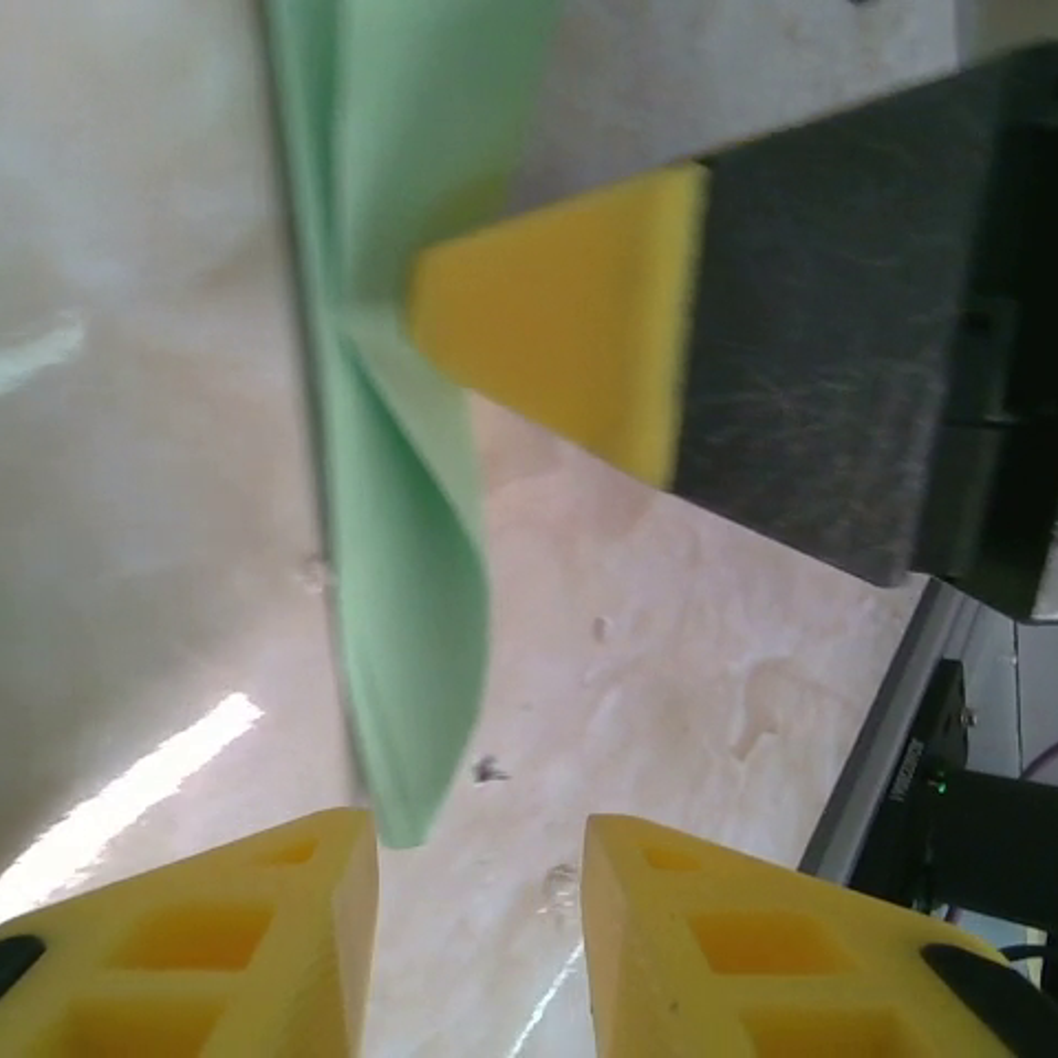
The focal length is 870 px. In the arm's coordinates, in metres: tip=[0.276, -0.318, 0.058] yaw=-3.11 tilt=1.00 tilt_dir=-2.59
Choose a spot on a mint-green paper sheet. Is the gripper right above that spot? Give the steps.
Mint-green paper sheet: at (404, 93)
Going straight down, the gripper lands at: (229, 778)
Gap right in the image ≈ 0.022 m
Gap up in the image ≈ 0.099 m
Image right, in the arm's axes = (cos(yaw), sin(yaw)) = (cos(-3.11), sin(-3.11)) = (-1.000, -0.032)
Image up, in the arm's axes = (-sin(yaw), cos(yaw)) = (0.032, -1.000)
Move = gap right × image right + gap up × image up = 0.022 × (-1.000, -0.032) + 0.099 × (0.032, -1.000) = (-0.019, -0.100) m
New position = tip + move = (0.276, -0.318) + (-0.019, -0.100) = (0.257, -0.418) m
Length of the move = √((-0.019)² + (-0.100)²) = 0.102 m
Lined up (within 0.02 m)? 0.102 ≥ 0.02, so no
